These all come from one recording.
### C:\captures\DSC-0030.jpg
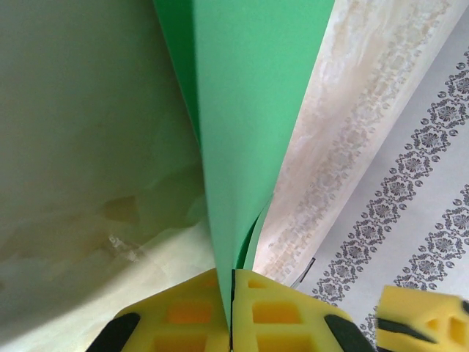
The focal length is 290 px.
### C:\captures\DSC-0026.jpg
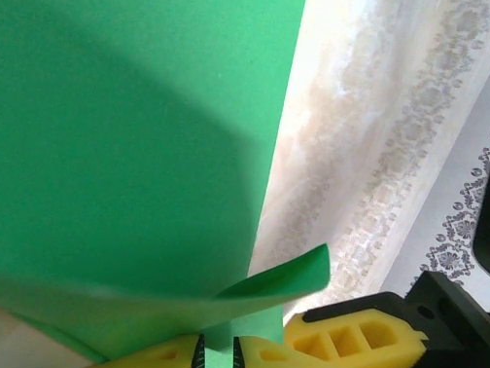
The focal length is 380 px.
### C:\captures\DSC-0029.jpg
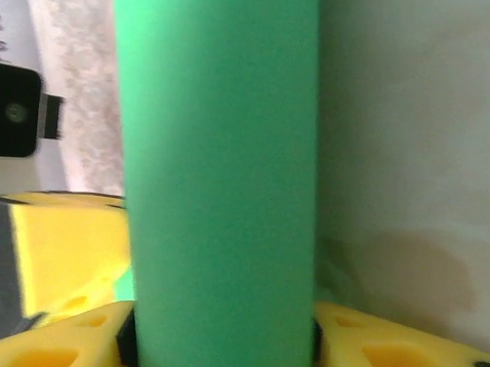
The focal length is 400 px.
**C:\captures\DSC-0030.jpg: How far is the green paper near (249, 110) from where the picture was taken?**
8.4 centimetres

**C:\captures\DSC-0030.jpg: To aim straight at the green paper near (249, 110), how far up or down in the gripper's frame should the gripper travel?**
Up 5.3 centimetres

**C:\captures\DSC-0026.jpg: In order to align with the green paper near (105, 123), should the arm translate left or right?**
Left

